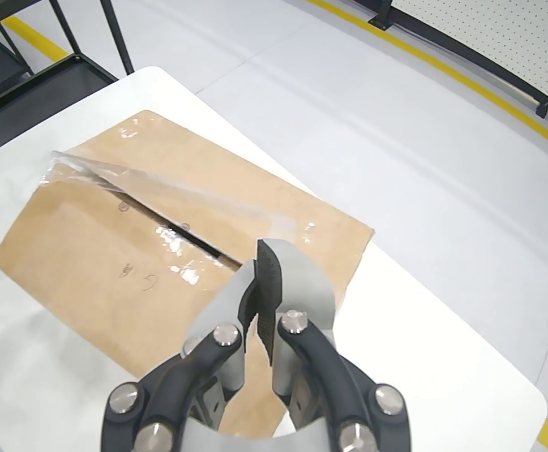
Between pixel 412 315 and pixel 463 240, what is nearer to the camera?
pixel 412 315

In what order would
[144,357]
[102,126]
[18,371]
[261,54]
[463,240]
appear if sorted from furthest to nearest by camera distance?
[261,54], [463,240], [102,126], [18,371], [144,357]

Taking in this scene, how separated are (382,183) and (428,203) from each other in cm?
22.7

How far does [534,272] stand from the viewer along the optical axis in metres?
1.164

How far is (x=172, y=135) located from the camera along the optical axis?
12.66 inches

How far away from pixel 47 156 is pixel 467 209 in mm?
1548

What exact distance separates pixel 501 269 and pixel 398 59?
1432 mm

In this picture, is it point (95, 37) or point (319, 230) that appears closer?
point (319, 230)

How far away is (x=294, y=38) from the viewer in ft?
5.796

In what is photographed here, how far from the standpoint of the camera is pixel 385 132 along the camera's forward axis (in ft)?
4.837

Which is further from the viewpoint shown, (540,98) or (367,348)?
(540,98)

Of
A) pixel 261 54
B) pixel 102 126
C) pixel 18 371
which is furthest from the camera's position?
pixel 261 54

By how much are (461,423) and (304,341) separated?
0.445 m

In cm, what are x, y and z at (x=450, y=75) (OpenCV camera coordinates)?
(113.7, -96.9, 176.3)

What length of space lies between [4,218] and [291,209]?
1.586 feet

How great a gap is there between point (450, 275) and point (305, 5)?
6.709 ft

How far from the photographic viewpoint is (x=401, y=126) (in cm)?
150.4

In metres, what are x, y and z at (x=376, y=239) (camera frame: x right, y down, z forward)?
(0.426, 0.061, 1.158)

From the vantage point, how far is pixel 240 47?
164.2 centimetres

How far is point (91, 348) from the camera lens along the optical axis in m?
0.355

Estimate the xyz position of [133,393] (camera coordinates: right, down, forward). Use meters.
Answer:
(-0.037, 0.044, 0.068)

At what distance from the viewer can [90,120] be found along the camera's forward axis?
54.2 cm

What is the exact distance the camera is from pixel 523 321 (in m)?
1.057
